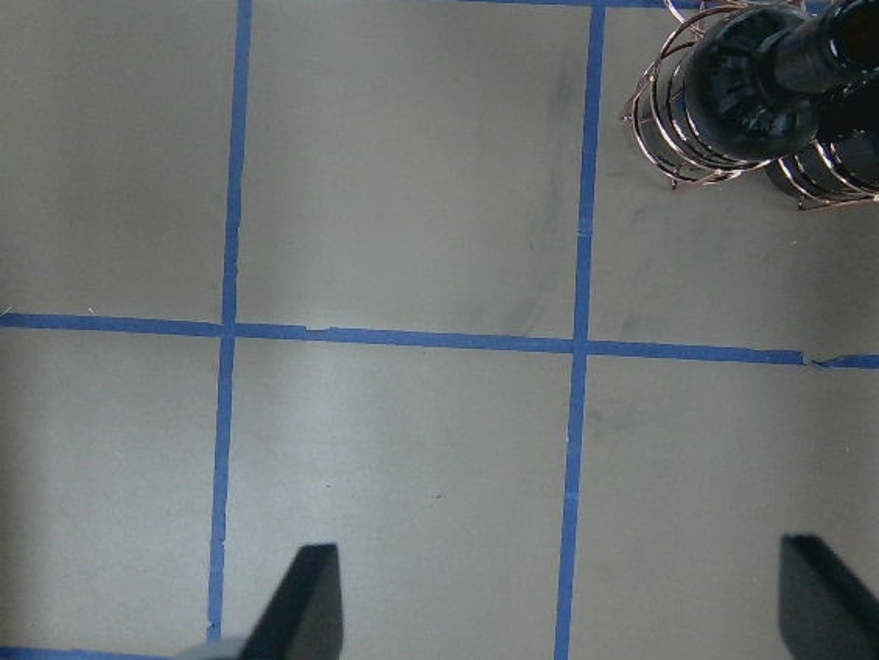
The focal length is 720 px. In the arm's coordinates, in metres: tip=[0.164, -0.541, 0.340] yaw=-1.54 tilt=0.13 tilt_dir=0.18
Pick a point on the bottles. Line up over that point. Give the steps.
Bottles: at (763, 72)
Going straight down, the gripper lands at: (531, 391)
Error right in the image ≈ 0.099 m
Error up in the image ≈ 0.153 m
Image right, in the arm's axes = (cos(yaw), sin(yaw)) = (cos(-1.54), sin(-1.54)) = (0.031, -1.000)
Image up, in the arm's axes = (-sin(yaw), cos(yaw)) = (1.000, 0.031)
Move = error right · image right + error up · image up = 0.099 · (0.031, -1.000) + 0.153 · (1.000, 0.031) = (0.156, -0.094) m
Goal = tip + move = (0.164, -0.541) + (0.156, -0.094) = (0.320, -0.635) m
Distance to move = √(0.156² + (-0.094)²) = 0.182 m
Already lined up (within 0.02 m)? 0.182 ≥ 0.02, so no
